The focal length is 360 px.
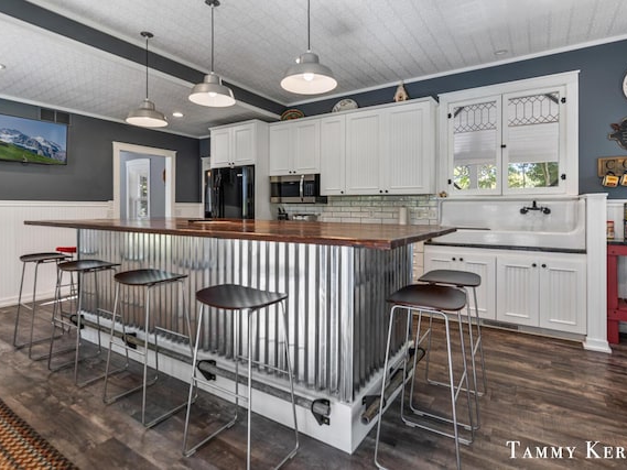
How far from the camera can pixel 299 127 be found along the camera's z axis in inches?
189

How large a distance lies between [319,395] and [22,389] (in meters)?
1.95

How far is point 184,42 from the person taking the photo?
3283mm

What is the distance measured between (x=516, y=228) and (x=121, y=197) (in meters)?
7.37

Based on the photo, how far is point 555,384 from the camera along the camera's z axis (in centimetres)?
239

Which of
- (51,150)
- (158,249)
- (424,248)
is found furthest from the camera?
(51,150)

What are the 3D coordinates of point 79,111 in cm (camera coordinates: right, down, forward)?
(-319, -168, 480)

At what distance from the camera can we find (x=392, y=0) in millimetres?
2714

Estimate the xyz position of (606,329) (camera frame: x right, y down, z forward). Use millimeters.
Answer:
(2449, 793, 3054)

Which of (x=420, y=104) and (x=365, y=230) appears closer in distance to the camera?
(x=365, y=230)

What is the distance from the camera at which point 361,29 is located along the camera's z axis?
10.3 feet

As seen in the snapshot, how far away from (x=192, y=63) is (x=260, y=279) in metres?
2.85

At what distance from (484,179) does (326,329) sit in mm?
2962

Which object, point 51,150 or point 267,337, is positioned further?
point 51,150

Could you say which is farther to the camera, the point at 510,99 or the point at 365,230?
the point at 510,99

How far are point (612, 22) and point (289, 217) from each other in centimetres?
395

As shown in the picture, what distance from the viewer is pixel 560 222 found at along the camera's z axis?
3635mm

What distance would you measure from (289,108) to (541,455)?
4.79m

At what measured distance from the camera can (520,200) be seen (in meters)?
3.81

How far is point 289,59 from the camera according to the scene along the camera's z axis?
146 inches

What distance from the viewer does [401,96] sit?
422cm

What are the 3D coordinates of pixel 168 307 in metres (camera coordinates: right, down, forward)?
(-1.04, 0.52, 2.53)

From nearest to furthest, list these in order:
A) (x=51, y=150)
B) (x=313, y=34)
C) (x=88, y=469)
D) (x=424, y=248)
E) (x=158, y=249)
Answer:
(x=88, y=469), (x=158, y=249), (x=313, y=34), (x=424, y=248), (x=51, y=150)
